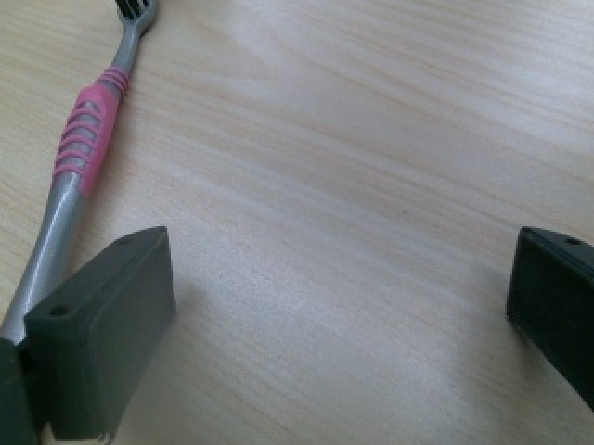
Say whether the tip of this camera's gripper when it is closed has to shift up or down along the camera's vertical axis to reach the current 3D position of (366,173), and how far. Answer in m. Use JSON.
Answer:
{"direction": "up", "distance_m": 0.021}

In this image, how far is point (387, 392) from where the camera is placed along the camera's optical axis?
0.305 feet

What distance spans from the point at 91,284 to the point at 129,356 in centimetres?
1.4

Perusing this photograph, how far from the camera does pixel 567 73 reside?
5.53 inches

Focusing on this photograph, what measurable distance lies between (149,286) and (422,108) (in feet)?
0.338

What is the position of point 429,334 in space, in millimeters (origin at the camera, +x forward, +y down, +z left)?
(99, 28, -33)

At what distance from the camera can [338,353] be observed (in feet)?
0.319

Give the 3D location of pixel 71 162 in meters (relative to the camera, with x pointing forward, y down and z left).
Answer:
(0.112, -0.017, 0.062)

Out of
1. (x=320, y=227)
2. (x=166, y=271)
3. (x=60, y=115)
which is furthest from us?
(x=60, y=115)

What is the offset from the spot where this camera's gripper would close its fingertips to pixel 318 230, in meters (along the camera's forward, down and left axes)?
(0.000, -0.004, 0.005)

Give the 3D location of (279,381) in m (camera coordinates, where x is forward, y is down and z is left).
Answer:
(0.095, 0.037, 0.004)

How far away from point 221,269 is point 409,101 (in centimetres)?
8.4

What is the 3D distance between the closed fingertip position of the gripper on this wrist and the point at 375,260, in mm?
12

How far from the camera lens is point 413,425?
9.0cm

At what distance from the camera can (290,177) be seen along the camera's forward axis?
0.121 meters

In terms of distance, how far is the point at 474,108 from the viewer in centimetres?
13.3

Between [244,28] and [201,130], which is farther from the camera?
[244,28]

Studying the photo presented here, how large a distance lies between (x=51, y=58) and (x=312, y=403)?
0.149 metres

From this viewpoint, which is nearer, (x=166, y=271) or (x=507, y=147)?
(x=166, y=271)

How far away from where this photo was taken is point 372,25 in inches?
6.07

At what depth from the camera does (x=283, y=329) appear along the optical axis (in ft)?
0.328

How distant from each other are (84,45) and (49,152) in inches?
1.99

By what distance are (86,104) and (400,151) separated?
0.313 ft

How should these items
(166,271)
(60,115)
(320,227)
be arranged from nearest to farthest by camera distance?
(166,271) < (320,227) < (60,115)

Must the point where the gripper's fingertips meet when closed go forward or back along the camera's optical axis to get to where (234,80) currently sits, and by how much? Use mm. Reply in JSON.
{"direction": "forward", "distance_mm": 29}

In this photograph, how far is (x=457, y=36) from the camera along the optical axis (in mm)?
150

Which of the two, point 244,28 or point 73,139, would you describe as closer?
point 73,139
